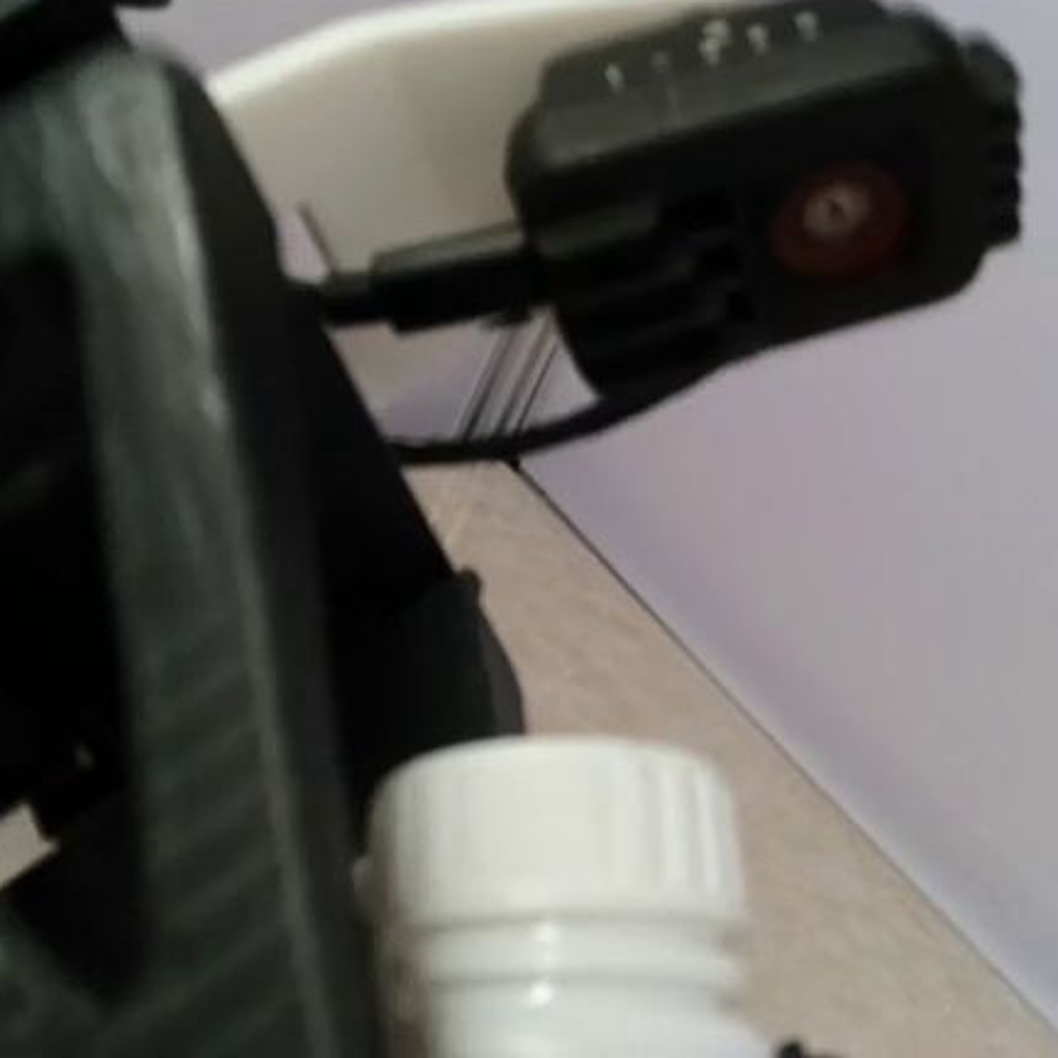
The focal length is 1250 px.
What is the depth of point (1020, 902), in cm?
61.6
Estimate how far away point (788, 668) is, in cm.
74.5
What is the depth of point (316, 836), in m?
0.067
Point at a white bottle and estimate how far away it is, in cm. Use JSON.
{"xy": [558, 888], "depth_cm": 8.0}
